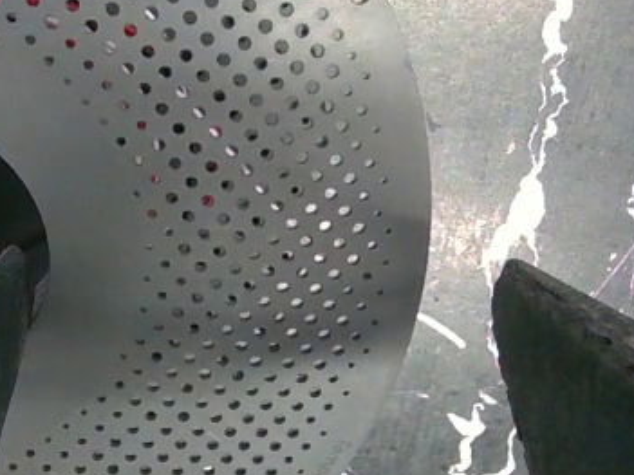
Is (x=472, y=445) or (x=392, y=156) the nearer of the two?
(x=392, y=156)

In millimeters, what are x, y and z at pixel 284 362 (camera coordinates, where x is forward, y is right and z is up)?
(156, -7, -24)

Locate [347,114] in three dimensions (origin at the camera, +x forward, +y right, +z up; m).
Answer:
(0.140, 0.005, 0.022)

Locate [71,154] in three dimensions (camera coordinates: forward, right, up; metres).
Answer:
(0.134, -0.043, 0.015)

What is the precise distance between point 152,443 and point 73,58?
77 mm

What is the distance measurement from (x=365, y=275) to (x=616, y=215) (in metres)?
0.12

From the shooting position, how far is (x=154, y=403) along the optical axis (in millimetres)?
154

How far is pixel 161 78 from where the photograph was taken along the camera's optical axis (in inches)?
5.17

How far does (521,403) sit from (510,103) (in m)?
0.11

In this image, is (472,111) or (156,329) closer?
(156,329)

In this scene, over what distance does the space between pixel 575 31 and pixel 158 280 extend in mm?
137

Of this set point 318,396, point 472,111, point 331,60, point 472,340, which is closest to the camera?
point 331,60

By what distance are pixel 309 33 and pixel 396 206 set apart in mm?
37

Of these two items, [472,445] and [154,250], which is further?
[472,445]

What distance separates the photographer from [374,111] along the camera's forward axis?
0.14m

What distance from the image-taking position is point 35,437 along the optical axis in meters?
0.15

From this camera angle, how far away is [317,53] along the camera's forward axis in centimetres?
13.5

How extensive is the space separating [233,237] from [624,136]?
135 mm

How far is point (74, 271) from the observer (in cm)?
14.2

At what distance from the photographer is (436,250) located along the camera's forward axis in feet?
0.75

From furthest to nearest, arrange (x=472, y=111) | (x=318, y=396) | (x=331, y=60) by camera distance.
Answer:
(x=472, y=111) → (x=318, y=396) → (x=331, y=60)

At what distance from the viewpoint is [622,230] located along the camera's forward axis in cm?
23.9

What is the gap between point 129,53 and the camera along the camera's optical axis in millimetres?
129
